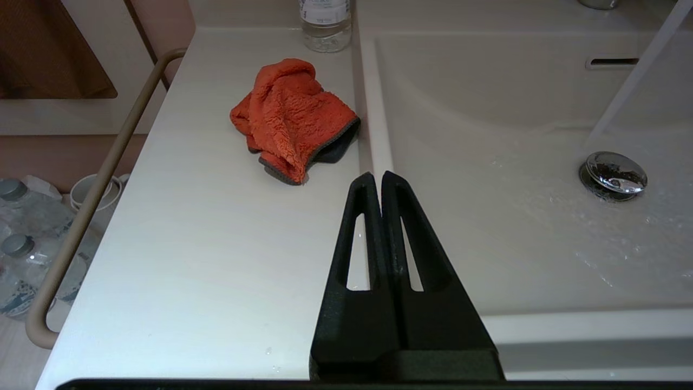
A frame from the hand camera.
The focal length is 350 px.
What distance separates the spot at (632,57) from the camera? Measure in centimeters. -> 41.8
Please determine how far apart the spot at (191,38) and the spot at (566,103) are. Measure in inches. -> 21.3
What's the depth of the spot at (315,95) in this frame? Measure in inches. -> 13.5
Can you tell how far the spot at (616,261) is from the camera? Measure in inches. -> 13.7
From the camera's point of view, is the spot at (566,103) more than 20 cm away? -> yes
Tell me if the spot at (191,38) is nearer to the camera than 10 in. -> no
